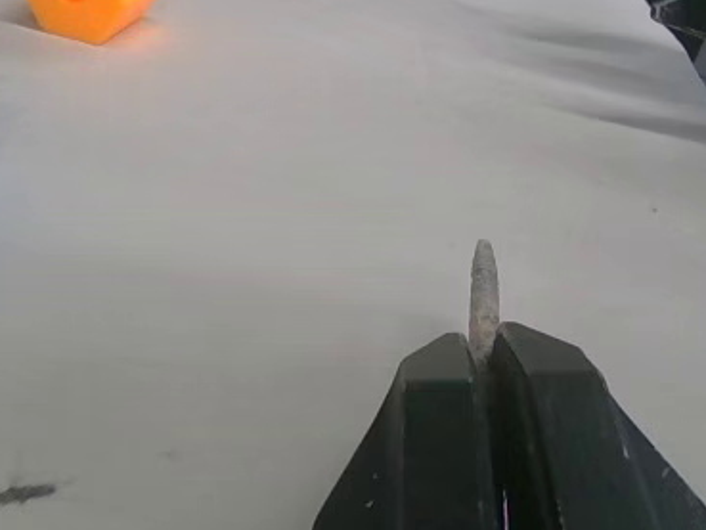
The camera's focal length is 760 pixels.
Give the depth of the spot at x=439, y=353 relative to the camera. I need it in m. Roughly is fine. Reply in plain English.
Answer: The distance from the camera to the spot at x=439, y=353 is 0.09 meters.
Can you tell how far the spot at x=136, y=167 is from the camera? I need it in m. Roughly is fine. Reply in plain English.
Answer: The distance between the lens and the spot at x=136, y=167 is 0.17 meters.
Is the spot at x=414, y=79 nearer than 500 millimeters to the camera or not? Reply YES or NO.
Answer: YES
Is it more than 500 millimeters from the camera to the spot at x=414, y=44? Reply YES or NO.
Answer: NO
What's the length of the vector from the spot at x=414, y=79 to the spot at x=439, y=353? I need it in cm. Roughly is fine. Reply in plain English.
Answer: Going straight from the spot at x=414, y=79 to the spot at x=439, y=353 covers 17 centimeters.
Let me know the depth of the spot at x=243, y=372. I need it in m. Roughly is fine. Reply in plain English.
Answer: From where the picture was taken, the spot at x=243, y=372 is about 0.12 meters away.
